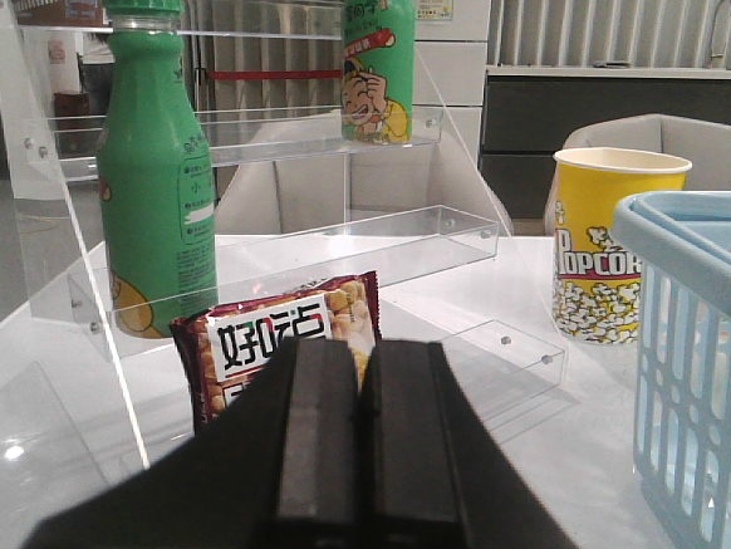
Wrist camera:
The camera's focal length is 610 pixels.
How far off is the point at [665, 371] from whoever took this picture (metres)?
About 0.358 m
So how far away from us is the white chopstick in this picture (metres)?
I don't see the white chopstick anywhere in the frame.
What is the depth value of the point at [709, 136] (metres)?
About 1.074 m
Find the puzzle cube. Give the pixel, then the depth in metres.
I can't find the puzzle cube in this picture.
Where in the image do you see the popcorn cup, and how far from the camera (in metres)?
[607, 253], 0.574 m
